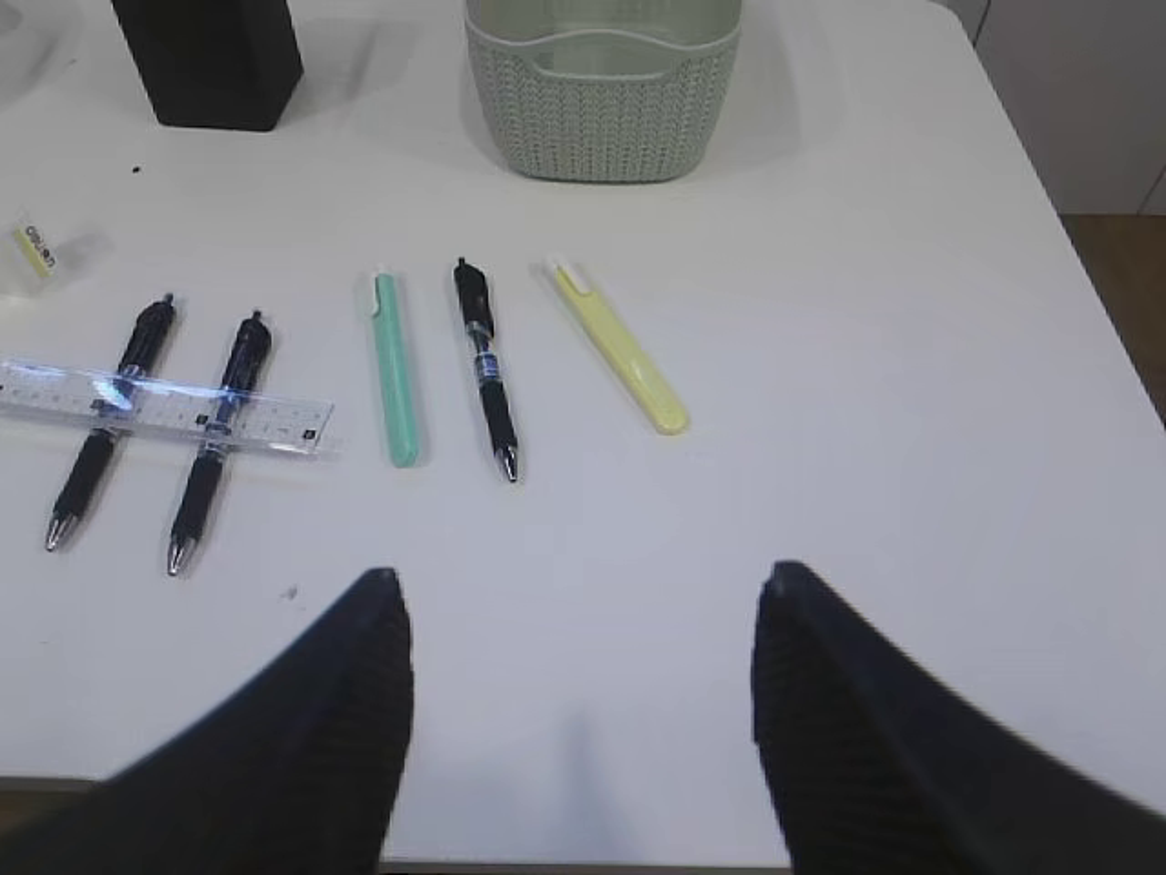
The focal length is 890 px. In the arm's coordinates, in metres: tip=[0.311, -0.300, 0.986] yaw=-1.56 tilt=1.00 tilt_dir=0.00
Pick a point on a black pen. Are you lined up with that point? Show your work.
Black pen: at (252, 341)
Where the gripper would land if lowered vertically: (559, 832)
Gap right in the image ≈ -0.148 m
Gap up in the image ≈ 0.222 m
Image right, in the arm's axes = (cos(yaw), sin(yaw)) = (cos(-1.56), sin(-1.56)) = (0.011, -1.000)
Image up, in the arm's axes = (-sin(yaw), cos(yaw)) = (1.000, 0.011)
Move = gap right × image right + gap up × image up = -0.148 × (0.011, -1.000) + 0.222 × (1.000, 0.011) = (0.220, 0.150) m
Target = tip + move = (0.311, -0.300) + (0.220, 0.150) = (0.531, -0.150) m
Length of the move = √(0.220² + 0.150²) = 0.266 m
Lined up (within 0.02 m)? 0.266 ≥ 0.02, so no
